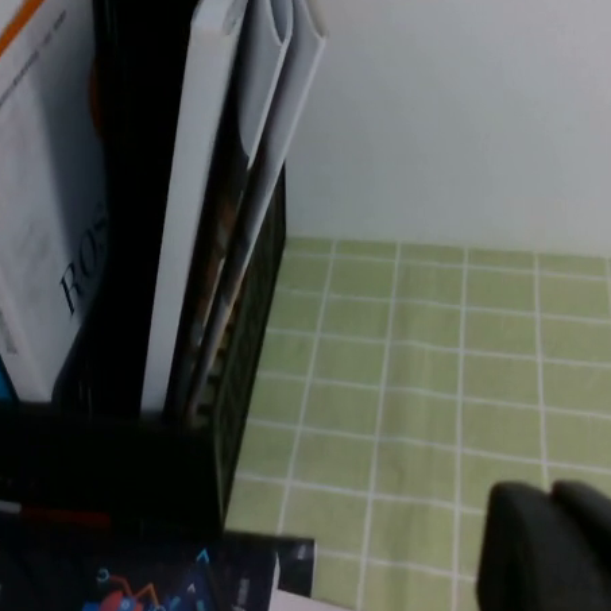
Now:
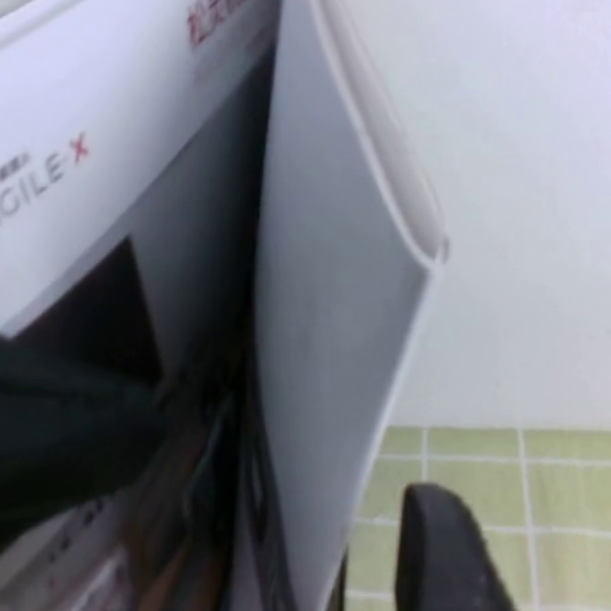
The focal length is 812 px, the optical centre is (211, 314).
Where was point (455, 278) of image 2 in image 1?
[359, 122]
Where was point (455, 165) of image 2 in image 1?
[361, 37]
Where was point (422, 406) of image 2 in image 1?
[334, 221]
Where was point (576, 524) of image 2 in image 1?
[424, 298]
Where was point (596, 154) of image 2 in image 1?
[452, 36]
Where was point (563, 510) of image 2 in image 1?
[417, 290]
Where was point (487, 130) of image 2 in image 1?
[383, 13]
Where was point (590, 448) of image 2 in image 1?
[444, 255]
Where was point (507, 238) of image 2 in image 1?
[394, 93]
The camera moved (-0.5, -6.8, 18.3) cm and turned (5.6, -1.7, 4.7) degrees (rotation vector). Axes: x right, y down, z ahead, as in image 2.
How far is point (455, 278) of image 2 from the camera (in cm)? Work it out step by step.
In image 1: (359, 122)
Lens distortion: small
Corrected for the turn = (359, 122) rotated by (-5.6, 1.7, -4.7) degrees = (368, 191)
Shift in x = 368 − 455 = -87 px
Pixels from centre = 368 − 211 = 157 px
Depth = (focal length × move right − pixels from centre × move ahead) ÷ shift = (812 × (-0.5) − 157 × 18.3) ÷ (-87) = (-406 − 2873.1) ÷ (-87) = -3279.1 ÷ (-87) = 37.7 cm
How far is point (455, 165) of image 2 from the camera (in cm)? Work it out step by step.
In image 1: (361, 37)
Lens distortion: small
Corrected for the turn = (361, 37) rotated by (-5.6, 1.7, -4.7) degrees = (362, 110)
Shift in x = 362 − 455 = -93 px
Pixels from centre = 362 − 211 = 151 px
Depth = (focal length × move right − pixels from centre × move ahead) ÷ shift = (812 × (-0.5) − 151 × 18.3) ÷ (-93) = (-406 − 2763.3) ÷ (-93) = -3169.3 ÷ (-93) = 34.1 cm
